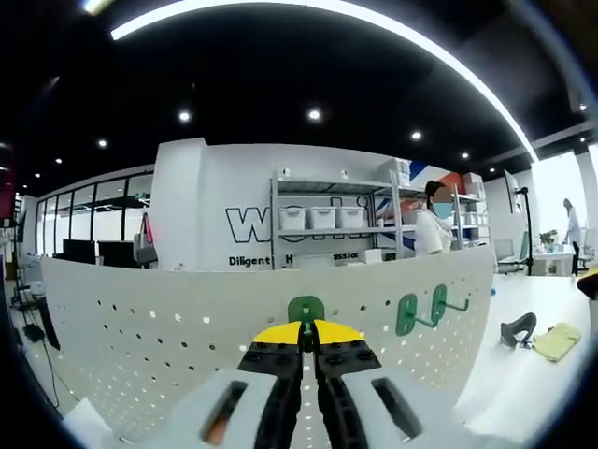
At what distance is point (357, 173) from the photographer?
2.922 metres

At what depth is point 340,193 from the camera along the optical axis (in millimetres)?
2720

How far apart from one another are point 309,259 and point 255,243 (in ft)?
2.399

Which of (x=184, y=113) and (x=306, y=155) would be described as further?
(x=306, y=155)

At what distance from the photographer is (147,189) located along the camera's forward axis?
256.2 cm

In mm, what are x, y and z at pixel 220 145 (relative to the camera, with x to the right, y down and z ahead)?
(-1202, -1217, 2509)

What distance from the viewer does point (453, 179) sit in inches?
136.70

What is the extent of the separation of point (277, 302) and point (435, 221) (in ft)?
4.933

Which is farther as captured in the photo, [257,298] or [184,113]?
[184,113]

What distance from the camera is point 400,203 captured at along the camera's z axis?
277.3cm

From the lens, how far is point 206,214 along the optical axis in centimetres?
239.4

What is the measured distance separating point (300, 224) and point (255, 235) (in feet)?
2.438

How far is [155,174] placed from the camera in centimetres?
201.9

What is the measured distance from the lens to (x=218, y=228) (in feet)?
7.939

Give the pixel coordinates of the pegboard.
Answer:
(140, 326)

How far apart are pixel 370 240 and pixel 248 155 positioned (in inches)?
85.30

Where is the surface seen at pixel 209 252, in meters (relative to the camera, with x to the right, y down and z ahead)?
(-1.232, 0.298, 2.374)

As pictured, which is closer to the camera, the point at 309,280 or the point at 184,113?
the point at 309,280
